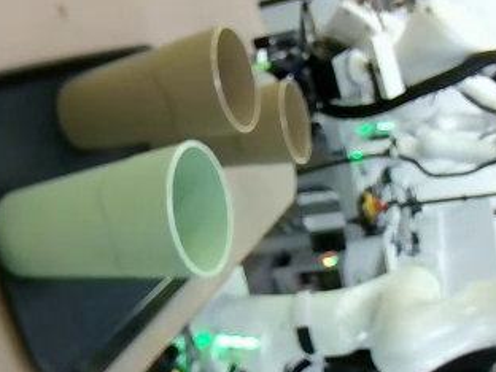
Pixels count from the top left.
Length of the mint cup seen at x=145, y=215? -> 17.3 cm
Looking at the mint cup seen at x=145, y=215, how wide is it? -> 7.3 cm
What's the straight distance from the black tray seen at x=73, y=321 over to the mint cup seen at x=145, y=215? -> 18.8 cm
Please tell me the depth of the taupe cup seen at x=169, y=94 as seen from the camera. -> 42.2 cm
